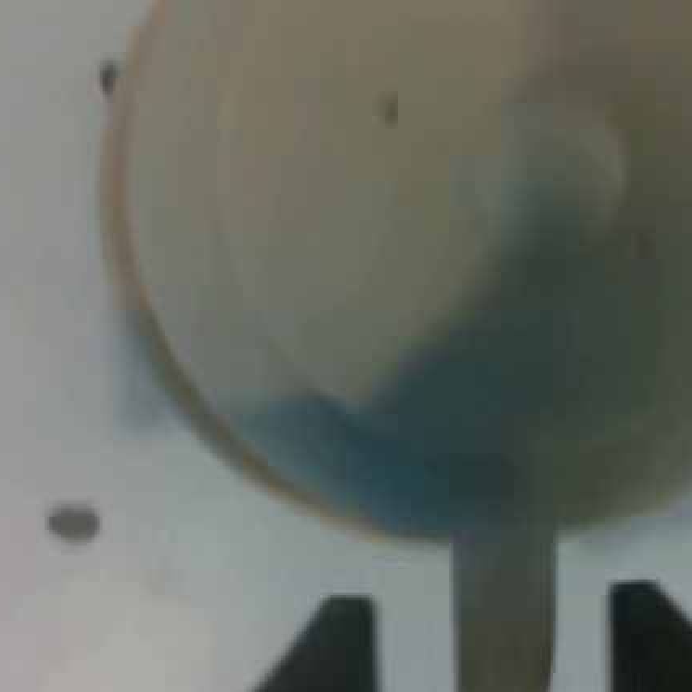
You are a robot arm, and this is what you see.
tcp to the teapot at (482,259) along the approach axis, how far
The fingertips would come level with the teapot at (482,259) after a forward move of 61 mm.
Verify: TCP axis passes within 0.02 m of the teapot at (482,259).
No.
